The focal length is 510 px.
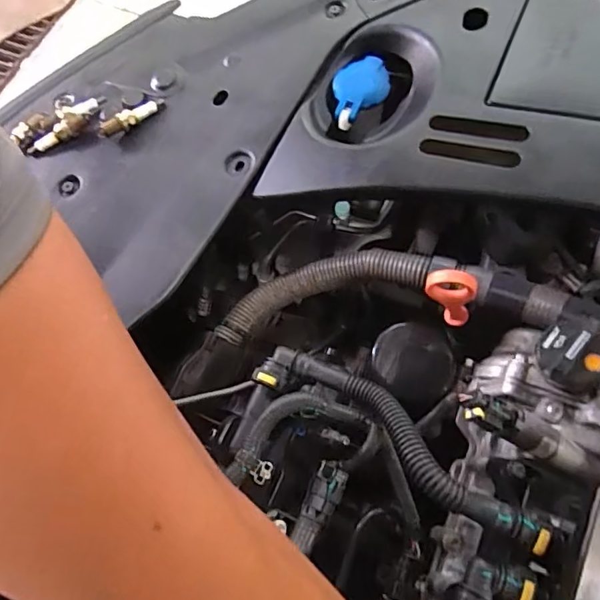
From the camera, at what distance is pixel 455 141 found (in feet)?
1.367

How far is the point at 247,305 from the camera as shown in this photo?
18.62 inches

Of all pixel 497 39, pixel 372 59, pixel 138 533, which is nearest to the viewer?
pixel 138 533

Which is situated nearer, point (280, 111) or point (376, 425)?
point (376, 425)

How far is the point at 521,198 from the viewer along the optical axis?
380mm

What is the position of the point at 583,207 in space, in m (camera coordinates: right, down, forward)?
(0.204, -0.067, 0.366)

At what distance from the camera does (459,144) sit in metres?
0.415

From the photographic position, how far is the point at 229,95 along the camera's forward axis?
520 mm

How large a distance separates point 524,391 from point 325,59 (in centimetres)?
36.5

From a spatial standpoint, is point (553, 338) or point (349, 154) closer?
point (553, 338)

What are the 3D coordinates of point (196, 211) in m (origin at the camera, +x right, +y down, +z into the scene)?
(-0.097, -0.083, 0.473)

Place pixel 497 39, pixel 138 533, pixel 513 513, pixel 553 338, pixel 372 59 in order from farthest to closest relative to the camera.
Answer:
1. pixel 372 59
2. pixel 497 39
3. pixel 553 338
4. pixel 513 513
5. pixel 138 533

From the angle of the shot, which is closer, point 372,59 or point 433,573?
point 433,573

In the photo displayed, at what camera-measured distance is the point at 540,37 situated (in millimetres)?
433

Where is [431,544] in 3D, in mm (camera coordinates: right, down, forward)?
(104, 194, 403)

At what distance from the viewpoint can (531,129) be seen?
396mm

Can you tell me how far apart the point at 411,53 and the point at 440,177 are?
162mm

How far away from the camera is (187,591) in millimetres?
141

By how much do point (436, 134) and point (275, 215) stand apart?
28.5cm

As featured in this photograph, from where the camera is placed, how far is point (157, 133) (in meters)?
0.511

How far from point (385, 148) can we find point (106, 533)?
0.378 meters

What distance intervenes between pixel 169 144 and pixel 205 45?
135 millimetres

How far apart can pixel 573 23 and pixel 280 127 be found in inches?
10.46
